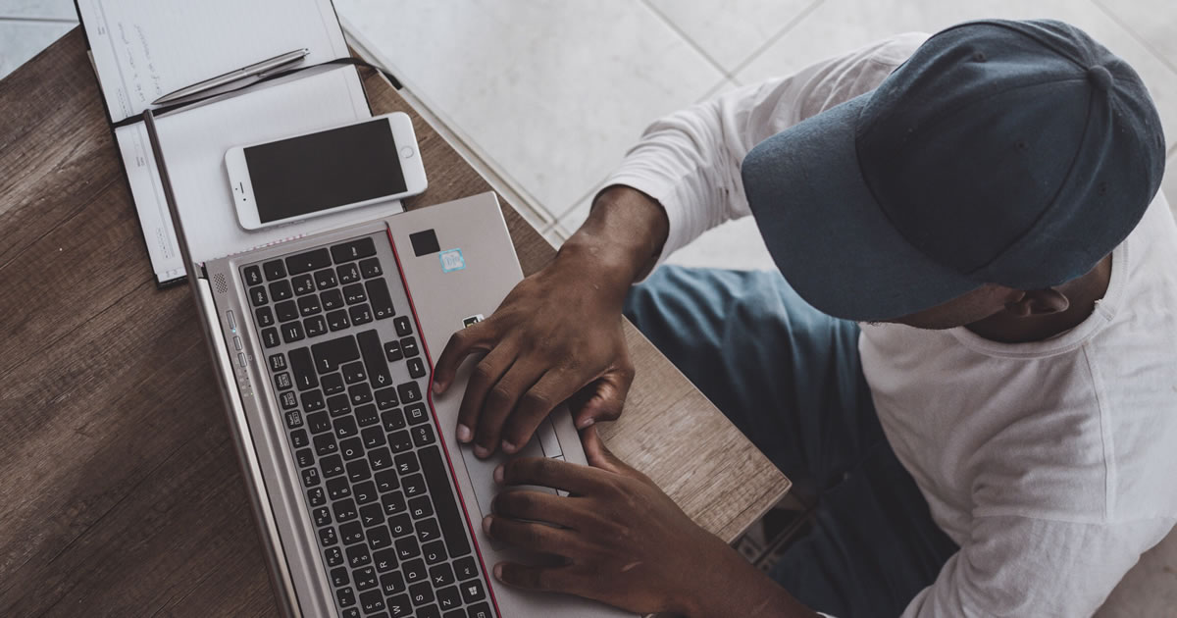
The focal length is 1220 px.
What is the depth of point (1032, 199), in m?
0.793
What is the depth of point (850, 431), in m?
1.192
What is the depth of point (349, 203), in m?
0.984
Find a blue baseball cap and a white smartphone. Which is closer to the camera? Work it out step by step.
Blue baseball cap: at (960, 172), depth ~ 80.3 cm
White smartphone: at (326, 171), depth ~ 98.8 cm
Depths: 80.3 < 98.8
Closer to the camera: blue baseball cap
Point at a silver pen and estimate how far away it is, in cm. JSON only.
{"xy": [234, 76], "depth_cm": 101.0}
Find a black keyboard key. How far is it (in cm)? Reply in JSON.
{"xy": [443, 500], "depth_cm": 90.1}
